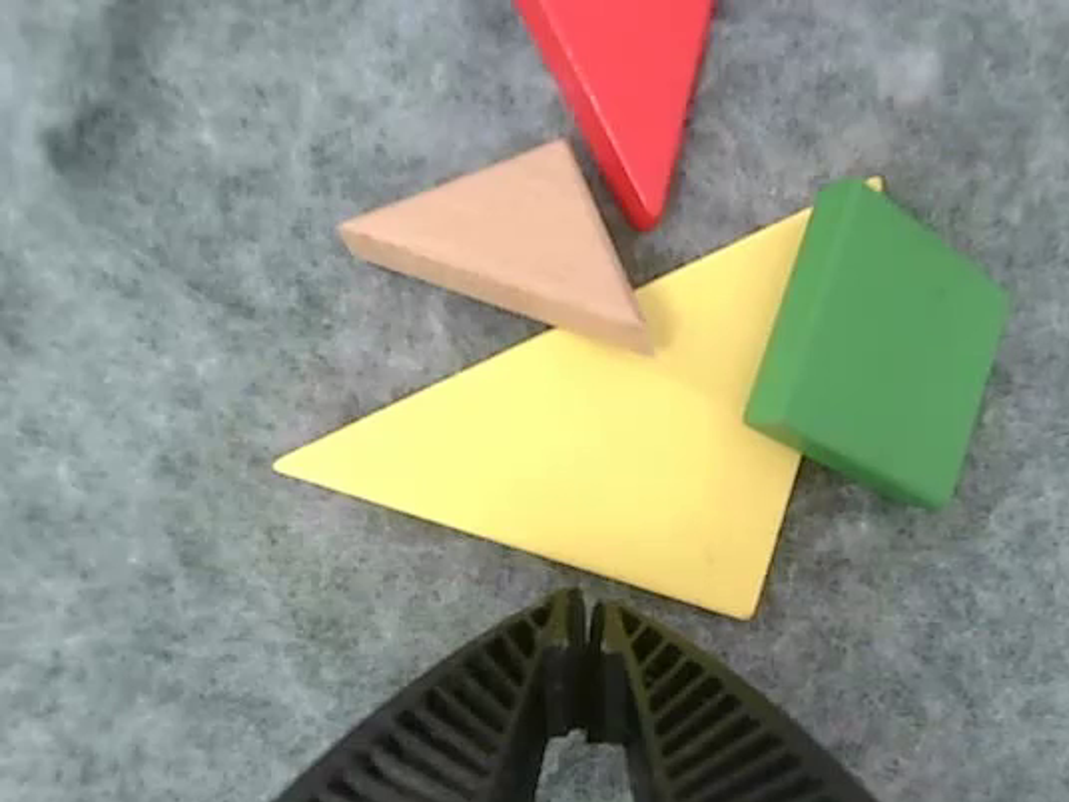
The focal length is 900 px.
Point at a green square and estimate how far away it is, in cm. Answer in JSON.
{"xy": [876, 344], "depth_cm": 12.4}
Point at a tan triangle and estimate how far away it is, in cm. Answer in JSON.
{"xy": [501, 242], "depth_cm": 12.2}
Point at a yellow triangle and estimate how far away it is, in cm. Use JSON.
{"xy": [579, 451], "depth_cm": 12.7}
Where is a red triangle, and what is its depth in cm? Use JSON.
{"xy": [629, 70], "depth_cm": 12.8}
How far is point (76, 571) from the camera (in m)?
0.13
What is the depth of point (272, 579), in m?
0.13
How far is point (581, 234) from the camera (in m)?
0.12
